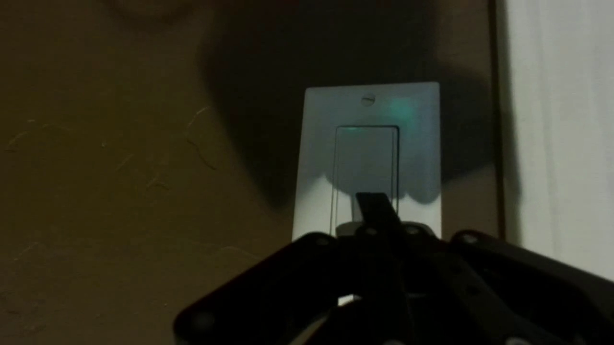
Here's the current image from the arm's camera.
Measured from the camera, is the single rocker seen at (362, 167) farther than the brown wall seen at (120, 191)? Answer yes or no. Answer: No
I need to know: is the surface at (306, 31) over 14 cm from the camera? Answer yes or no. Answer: Yes
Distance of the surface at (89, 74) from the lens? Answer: Roughly 25.1 cm
